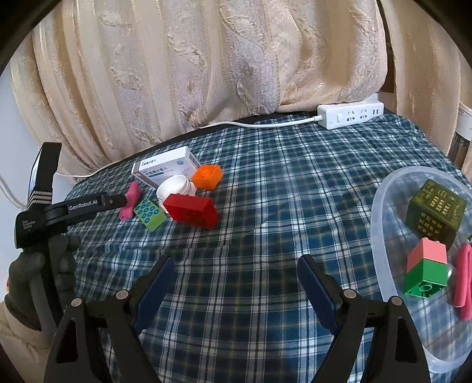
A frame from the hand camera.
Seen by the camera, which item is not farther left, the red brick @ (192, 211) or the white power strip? the white power strip
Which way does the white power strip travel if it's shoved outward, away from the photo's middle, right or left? right
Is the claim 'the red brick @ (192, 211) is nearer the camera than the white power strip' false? no
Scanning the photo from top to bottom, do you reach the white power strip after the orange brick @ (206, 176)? no
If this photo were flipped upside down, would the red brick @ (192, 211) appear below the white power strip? no
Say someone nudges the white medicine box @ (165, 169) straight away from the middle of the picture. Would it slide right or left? left
